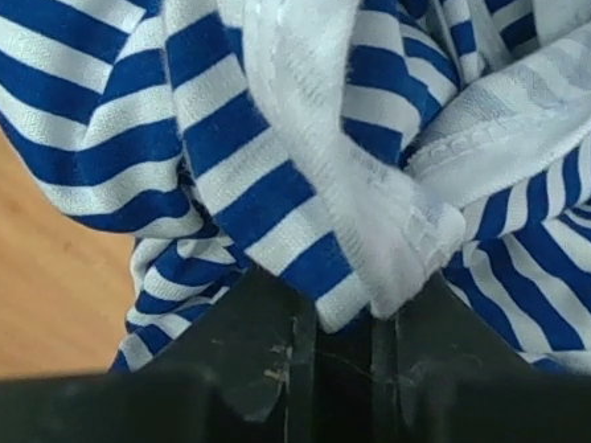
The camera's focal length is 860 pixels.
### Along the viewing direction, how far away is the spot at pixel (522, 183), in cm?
11.2 centimetres or so.

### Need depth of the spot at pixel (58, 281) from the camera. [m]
Approximately 0.482 metres.

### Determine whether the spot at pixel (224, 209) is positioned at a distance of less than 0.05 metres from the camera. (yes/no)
No

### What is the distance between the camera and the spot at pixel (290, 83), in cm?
Approximately 9.2 centimetres.

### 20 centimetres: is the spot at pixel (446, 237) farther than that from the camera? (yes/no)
No

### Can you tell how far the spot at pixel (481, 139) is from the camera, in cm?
11.1 centimetres.

